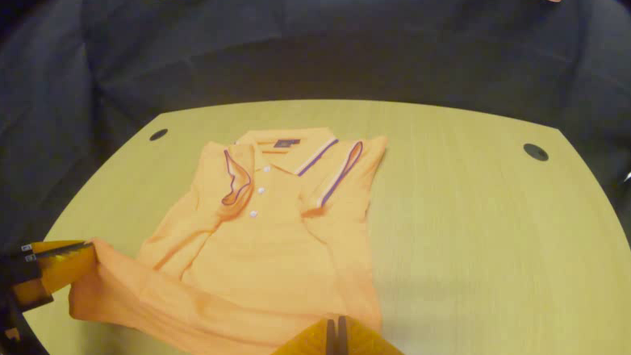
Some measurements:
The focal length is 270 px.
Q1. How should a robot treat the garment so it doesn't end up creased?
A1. Hold it gently by the edges and smooth it flat before making each fold.

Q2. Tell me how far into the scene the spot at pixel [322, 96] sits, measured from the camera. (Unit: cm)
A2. 59 centimeters

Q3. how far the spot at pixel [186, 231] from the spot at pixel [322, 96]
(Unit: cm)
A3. 45 centimeters

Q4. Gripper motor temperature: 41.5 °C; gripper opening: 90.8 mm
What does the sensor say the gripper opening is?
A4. The gripper opening reads 90.8 mm.

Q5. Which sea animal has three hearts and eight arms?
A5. An octopus

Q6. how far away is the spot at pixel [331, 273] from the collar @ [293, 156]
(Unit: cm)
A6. 23 centimeters

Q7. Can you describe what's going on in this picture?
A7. An orange polo shirt is laid out on a pale yellowish table with its sleeves folded in over the front. Grippers are visible at the left and bottom edges, and the left one is at the lower part of the shirt. Dark cloth fills the background.

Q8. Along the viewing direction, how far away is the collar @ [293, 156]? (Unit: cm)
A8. 40 centimeters

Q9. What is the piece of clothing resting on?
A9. It is lying on a pale yellowish table.

